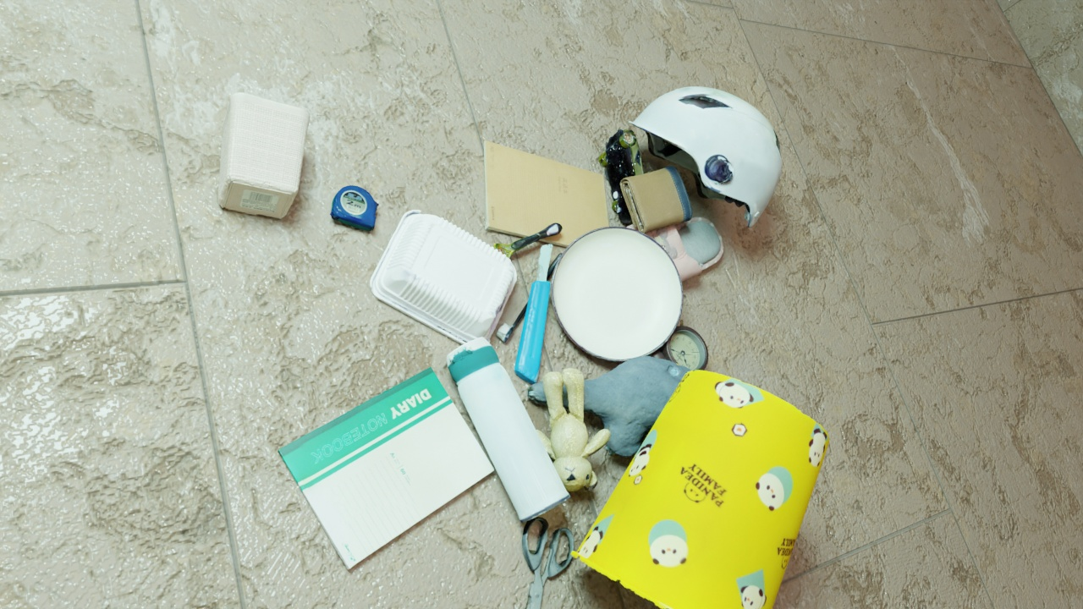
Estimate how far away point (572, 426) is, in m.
0.933
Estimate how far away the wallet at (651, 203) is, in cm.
116.7
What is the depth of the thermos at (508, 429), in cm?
94.4
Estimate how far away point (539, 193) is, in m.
1.154
